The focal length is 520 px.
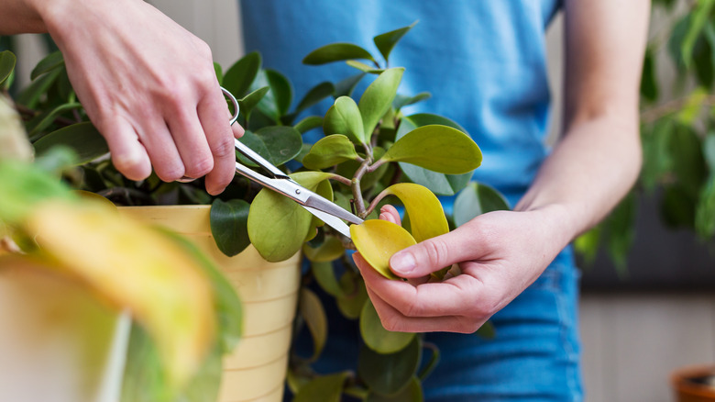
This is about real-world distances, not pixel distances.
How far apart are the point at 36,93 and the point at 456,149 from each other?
352mm

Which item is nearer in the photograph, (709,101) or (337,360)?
(337,360)

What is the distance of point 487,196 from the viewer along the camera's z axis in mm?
444

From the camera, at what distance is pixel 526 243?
38cm

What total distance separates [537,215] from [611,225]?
0.98m

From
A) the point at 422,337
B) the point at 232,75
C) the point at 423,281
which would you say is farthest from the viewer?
the point at 422,337

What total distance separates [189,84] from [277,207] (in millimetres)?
95

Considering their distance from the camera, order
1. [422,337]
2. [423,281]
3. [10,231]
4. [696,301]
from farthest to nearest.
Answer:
[696,301], [422,337], [423,281], [10,231]

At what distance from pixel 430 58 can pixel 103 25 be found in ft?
1.42

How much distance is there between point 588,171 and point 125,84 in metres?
0.45

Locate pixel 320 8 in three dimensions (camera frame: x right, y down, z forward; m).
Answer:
(-0.04, -0.22, 0.61)

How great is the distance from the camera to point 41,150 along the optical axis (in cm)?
31

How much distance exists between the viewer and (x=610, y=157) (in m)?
0.57

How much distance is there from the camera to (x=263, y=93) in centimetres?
37

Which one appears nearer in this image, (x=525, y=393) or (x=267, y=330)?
(x=267, y=330)

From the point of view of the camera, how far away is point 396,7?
0.63 meters

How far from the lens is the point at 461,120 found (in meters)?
0.63

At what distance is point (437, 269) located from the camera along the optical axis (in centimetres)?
31

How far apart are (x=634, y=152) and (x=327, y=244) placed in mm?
399

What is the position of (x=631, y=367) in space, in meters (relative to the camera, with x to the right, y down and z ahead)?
(0.86, 0.52, 1.64)

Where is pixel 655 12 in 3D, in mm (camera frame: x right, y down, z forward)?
(919, -580, 1608)

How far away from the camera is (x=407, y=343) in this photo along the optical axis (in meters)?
0.41
